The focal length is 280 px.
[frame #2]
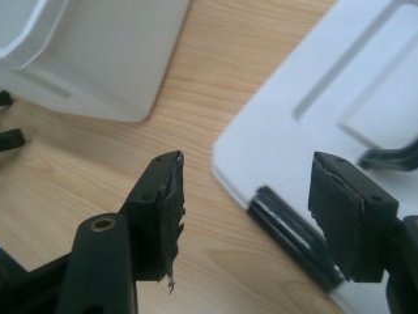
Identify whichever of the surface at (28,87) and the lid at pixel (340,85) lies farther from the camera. the surface at (28,87)
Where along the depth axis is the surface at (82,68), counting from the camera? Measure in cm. around 20.4 centimeters
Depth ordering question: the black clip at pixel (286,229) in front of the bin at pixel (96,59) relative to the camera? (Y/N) Y
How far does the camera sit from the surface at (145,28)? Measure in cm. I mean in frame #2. around 24.6 centimeters
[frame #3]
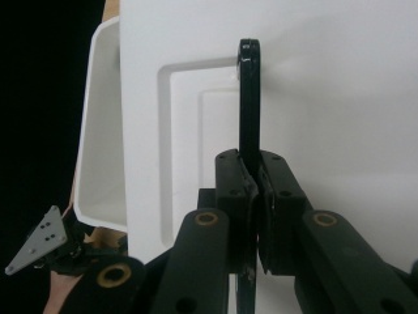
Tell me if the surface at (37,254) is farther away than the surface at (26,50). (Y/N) N
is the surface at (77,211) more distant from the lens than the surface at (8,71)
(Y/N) N
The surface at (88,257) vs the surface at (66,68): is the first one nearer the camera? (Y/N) Y
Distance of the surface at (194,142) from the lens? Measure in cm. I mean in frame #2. around 24.9 centimeters
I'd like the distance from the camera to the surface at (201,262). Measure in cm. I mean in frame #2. around 21.7 centimeters
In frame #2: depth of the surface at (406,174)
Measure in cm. around 14.9 centimeters
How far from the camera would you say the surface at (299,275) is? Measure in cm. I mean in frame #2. around 18.5 centimeters
